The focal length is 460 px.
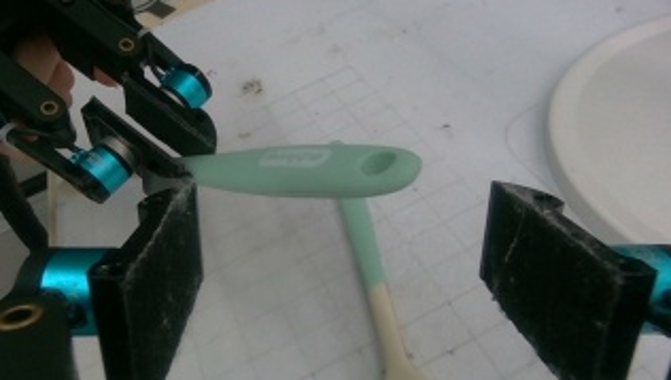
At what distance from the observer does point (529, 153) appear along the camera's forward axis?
0.265 meters

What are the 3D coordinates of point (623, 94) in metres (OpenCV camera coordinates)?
(0.156, -0.052, 0.265)

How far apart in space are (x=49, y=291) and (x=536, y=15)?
1.189ft

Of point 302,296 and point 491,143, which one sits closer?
point 302,296

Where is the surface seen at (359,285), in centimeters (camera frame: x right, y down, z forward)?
(1.2, 4.8, 23.2)

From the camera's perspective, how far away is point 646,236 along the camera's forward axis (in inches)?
8.22

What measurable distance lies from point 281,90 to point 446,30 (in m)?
0.132

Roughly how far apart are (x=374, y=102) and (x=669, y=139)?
0.162 metres

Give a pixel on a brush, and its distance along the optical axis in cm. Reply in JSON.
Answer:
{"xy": [391, 368], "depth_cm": 19.7}

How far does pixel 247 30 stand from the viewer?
0.420m

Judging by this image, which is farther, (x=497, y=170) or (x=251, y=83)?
(x=251, y=83)

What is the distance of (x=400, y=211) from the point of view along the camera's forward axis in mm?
256

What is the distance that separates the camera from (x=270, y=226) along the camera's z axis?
10.52 inches

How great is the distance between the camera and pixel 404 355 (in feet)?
0.661

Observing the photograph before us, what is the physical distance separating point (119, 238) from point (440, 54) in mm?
254

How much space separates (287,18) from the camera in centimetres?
41.9

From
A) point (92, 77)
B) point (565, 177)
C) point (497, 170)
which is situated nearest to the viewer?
point (92, 77)

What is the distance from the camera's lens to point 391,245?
0.799ft
